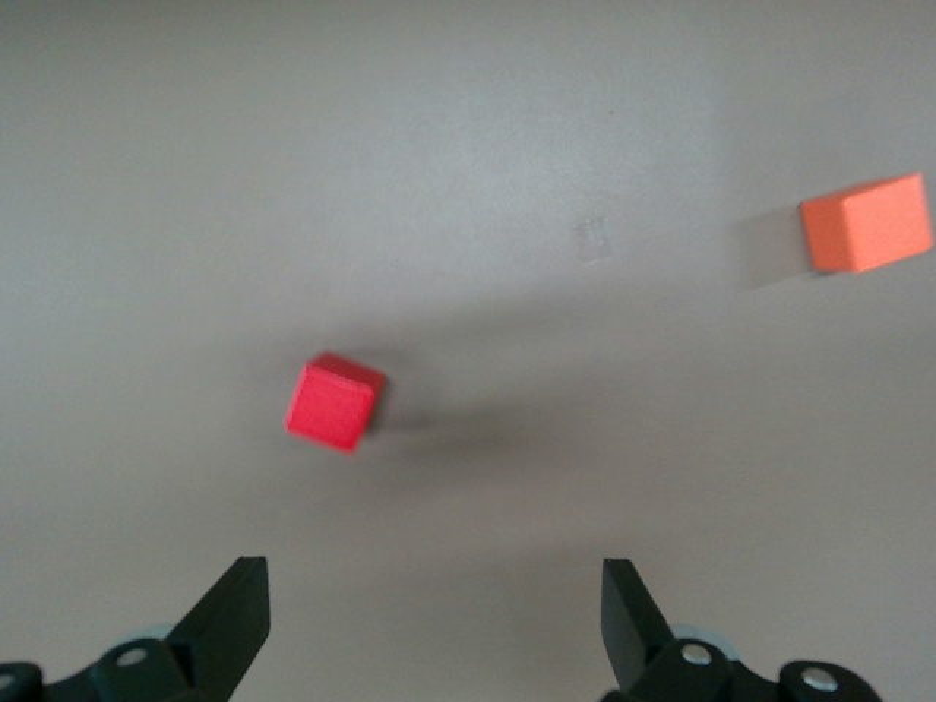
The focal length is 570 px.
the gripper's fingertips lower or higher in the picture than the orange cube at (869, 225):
lower
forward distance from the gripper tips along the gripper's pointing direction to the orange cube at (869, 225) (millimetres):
201
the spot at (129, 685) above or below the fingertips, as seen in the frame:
below
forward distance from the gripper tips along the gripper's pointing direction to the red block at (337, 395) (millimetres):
215
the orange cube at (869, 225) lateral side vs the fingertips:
right
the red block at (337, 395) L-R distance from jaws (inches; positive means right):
-3.2
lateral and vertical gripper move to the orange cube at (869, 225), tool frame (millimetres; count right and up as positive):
260, 128
